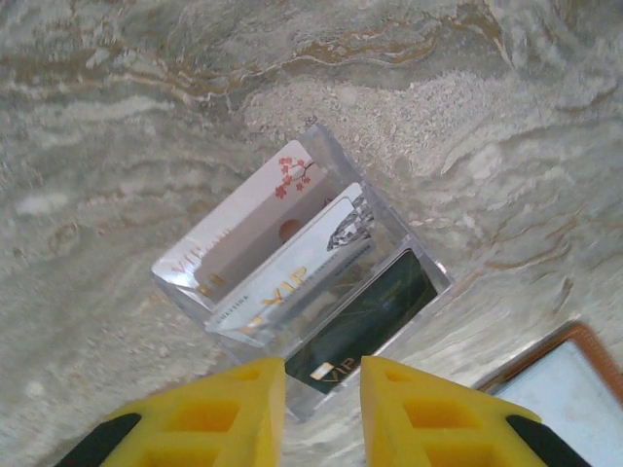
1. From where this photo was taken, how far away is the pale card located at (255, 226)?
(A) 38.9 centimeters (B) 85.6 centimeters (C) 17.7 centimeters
C
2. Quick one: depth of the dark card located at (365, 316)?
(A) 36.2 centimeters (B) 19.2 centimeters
B
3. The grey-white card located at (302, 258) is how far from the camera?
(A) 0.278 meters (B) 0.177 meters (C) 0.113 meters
B
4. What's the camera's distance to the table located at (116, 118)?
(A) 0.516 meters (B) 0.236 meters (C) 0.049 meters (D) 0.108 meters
B
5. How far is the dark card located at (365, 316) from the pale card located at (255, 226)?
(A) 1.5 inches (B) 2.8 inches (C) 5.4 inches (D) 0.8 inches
B
